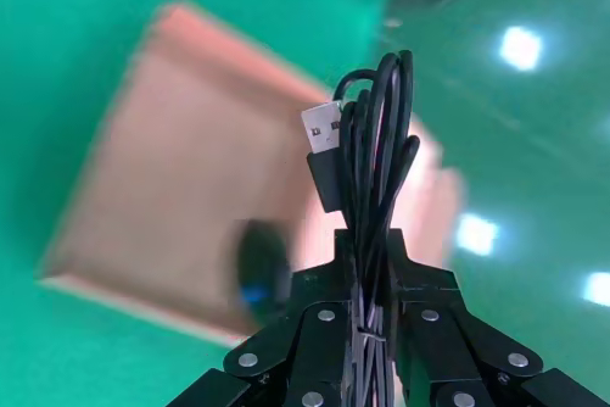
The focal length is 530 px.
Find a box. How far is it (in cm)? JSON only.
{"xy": [184, 213], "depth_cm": 44.7}
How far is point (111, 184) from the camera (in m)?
0.415
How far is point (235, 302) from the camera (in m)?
0.471
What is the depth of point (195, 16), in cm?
43.5
